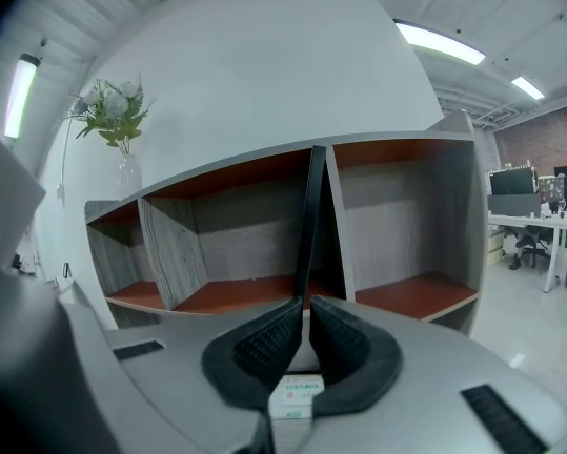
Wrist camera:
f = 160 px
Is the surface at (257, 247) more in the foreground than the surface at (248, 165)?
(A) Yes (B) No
B
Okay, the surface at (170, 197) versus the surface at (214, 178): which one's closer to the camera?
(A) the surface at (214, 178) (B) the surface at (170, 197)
A
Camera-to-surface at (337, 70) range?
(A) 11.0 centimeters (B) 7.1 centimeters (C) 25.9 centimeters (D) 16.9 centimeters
C
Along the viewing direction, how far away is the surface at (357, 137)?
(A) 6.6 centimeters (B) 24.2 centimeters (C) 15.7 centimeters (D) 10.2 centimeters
C
